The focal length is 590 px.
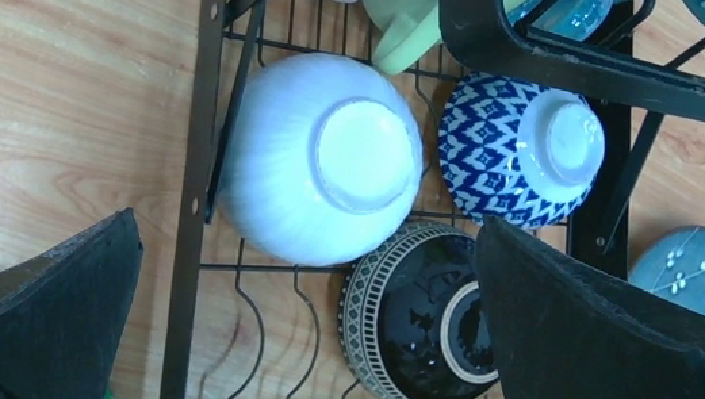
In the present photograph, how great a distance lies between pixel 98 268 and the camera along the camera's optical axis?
4.63 inches

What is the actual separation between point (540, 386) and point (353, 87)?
197 millimetres

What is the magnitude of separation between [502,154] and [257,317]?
0.171 m

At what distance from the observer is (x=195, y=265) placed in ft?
0.881

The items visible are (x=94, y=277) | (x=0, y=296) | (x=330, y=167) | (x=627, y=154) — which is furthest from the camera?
(x=627, y=154)

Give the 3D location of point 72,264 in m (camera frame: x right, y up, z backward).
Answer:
(-0.051, -0.012, -0.104)

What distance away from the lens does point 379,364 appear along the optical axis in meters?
0.322

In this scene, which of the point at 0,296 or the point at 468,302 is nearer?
the point at 0,296

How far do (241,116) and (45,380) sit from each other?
7.83 inches

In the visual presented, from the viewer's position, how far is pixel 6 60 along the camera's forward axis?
0.282 meters

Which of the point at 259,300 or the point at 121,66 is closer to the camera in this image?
the point at 121,66

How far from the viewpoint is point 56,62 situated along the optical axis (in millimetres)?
293

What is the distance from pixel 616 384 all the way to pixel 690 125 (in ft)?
1.742

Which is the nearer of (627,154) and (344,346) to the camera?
(344,346)

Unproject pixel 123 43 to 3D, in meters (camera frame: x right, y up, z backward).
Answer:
(-0.126, 0.086, -0.309)

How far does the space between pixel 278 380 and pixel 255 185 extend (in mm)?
139

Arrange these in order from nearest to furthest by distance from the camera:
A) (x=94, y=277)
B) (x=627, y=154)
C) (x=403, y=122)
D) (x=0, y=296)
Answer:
(x=0, y=296), (x=94, y=277), (x=403, y=122), (x=627, y=154)

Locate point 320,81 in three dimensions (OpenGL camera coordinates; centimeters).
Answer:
(-1.6, 5.8, -28.3)

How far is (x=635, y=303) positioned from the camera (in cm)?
9.5

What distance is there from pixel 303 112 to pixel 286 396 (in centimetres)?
18.1

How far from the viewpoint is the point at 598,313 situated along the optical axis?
91 millimetres

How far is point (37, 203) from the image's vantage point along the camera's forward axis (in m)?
0.291

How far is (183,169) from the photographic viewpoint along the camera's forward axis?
1.070 ft
